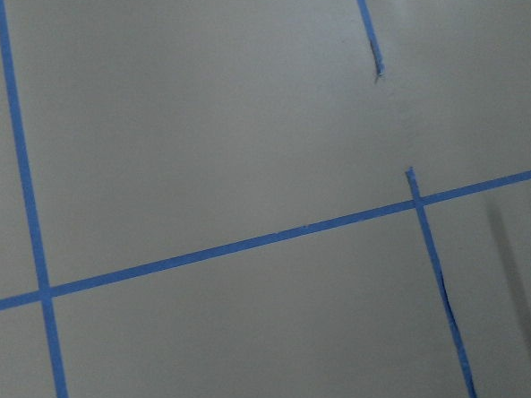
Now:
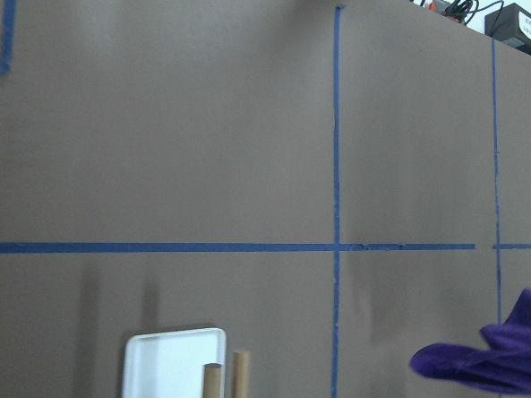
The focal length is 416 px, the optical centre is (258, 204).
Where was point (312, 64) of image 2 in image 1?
out of view
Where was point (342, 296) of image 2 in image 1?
out of view
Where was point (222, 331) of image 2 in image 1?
out of view
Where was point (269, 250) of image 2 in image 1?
out of view
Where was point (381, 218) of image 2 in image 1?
out of view
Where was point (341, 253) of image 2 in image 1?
out of view
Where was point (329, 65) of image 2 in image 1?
out of view
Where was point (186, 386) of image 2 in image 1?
out of view
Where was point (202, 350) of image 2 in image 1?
out of view
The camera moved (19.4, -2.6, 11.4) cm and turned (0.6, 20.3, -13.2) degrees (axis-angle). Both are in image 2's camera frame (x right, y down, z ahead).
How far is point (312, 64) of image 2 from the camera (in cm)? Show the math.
Same point in image 1: out of view, so can't triangulate
Depth ≈ 57.8 cm
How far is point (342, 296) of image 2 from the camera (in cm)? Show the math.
Same point in image 1: out of view, so can't triangulate
Depth ≈ 56.5 cm
